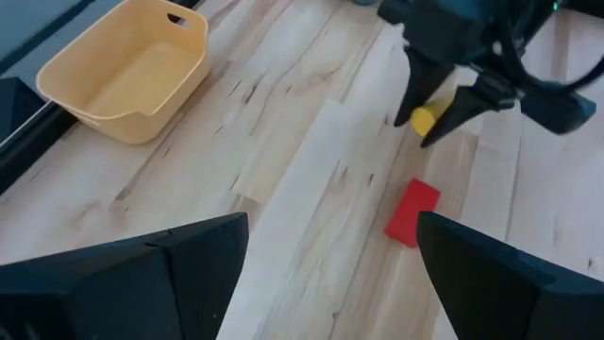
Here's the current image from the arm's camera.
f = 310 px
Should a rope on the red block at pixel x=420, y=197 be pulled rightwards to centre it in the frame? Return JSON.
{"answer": "no"}
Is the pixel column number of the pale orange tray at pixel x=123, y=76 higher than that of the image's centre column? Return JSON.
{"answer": "no"}
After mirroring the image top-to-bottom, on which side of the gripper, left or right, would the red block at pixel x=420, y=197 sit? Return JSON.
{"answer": "right"}
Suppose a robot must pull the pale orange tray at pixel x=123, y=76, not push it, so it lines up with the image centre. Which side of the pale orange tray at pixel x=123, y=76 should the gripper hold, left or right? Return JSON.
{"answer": "right"}
